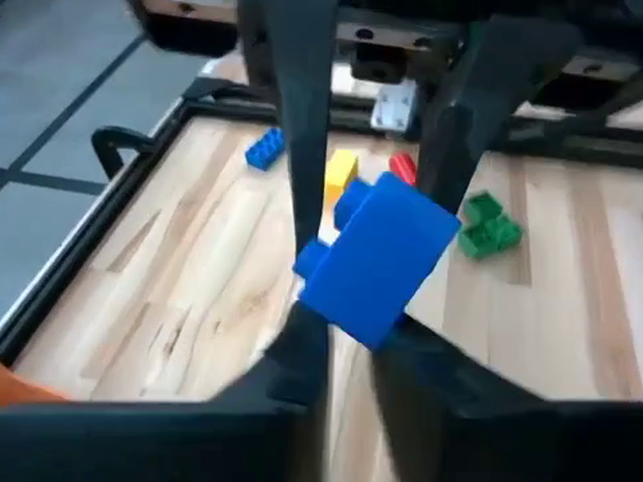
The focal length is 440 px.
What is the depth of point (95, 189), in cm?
183.3
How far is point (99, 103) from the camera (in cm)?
225.1
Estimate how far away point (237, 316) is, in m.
0.446
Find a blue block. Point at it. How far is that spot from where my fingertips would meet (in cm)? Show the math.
Where the fingertips would meet: at (352, 321), depth ≈ 11.0 cm
Blue block: at (363, 273), depth ≈ 8.9 cm
Forward = object depth - fingertip depth = 8.9 - 11.0 = -2.1 cm
Right of the fingertips ≈ 0.0 cm
Down from the fingertips ≈ -1.3 cm
Distance = √(forward² + right² + down²) = √((-2.1)² + 0.0² + (-1.3)²) = 2.5 cm
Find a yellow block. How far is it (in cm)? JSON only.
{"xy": [342, 166], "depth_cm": 54.3}
